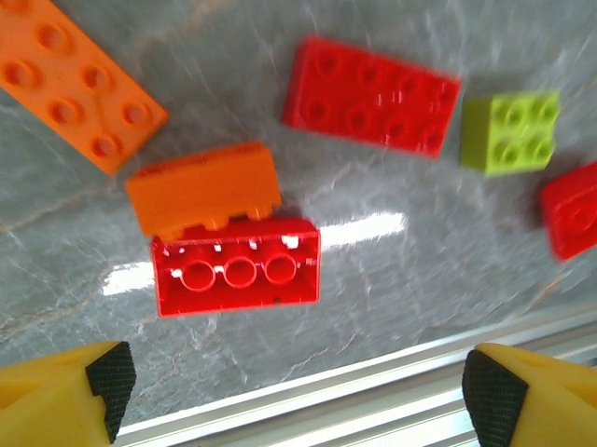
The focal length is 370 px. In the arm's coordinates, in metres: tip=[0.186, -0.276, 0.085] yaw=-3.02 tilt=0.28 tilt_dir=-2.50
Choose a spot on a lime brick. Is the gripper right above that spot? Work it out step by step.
Lime brick: at (506, 128)
Going straight down, the gripper lands at: (265, 271)
Gap right in the picture ≈ 0.103 m
Gap up in the picture ≈ 0.052 m
Picture right, in the arm's axes = (cos(yaw), sin(yaw)) = (cos(-3.02), sin(-3.02)) = (-0.993, -0.121)
Picture up, in the arm's axes = (-sin(yaw), cos(yaw)) = (0.121, -0.993)
Move = gap right * picture right + gap up * picture up = 0.103 * (-0.993, -0.121) + 0.052 * (0.121, -0.993) = (-0.096, -0.064) m
New position = tip + move = (0.186, -0.276) + (-0.096, -0.064) = (0.090, -0.340) m
Length of the move = sqrt((-0.096)^2 + (-0.064)^2) = 0.115 m
Lined up (within 0.02 m)? 0.115 >= 0.02, so no
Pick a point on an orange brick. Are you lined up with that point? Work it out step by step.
Orange brick: at (54, 70)
Going straight down, the gripper lands at: (265, 271)
Gap right in the picture ≈ -0.064 m
Gap up in the picture ≈ 0.075 m
Picture right, in the arm's axes = (cos(yaw), sin(yaw)) = (cos(-3.02), sin(-3.02)) = (-0.993, -0.121)
Picture up, in the arm's axes = (-sin(yaw), cos(yaw)) = (0.121, -0.993)
Move = gap right * picture right + gap up * picture up = -0.064 * (-0.993, -0.121) + 0.075 * (0.121, -0.993) = (0.073, -0.067) m
New position = tip + move = (0.186, -0.276) + (0.073, -0.067) = (0.259, -0.343) m
Length of the move = sqrt(0.073^2 + (-0.067)^2) = 0.099 m
Lined up (within 0.02 m)? 0.099 >= 0.02, so no
